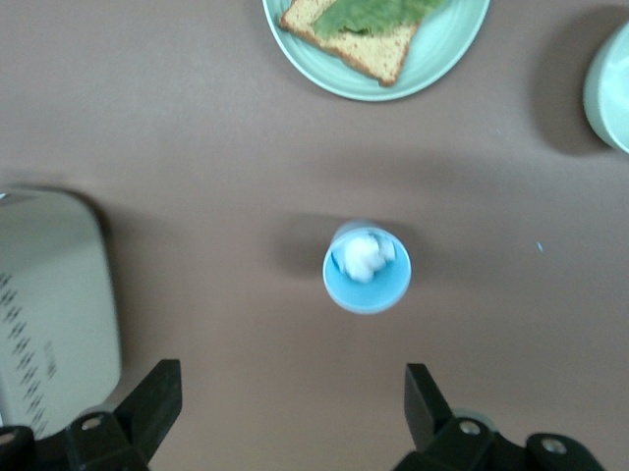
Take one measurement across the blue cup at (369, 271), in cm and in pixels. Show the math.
Actual span ~ 8.9 cm
Edge pixels: (327, 250), (406, 289)
Span in the image = sqrt((406 - 327)**2 + (289 - 250)**2) = 88 px
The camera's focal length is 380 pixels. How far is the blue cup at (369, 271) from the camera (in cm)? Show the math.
Distance from the camera = focal length * actual span / span in the image = 380 * 8.9 / 88 = 38.4 cm
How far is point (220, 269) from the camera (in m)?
0.425
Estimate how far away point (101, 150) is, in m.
0.390
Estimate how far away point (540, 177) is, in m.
0.390
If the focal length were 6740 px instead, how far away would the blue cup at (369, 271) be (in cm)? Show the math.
Distance from the camera = focal length * actual span / span in the image = 6740 * 8.9 / 88 = 681.7 cm
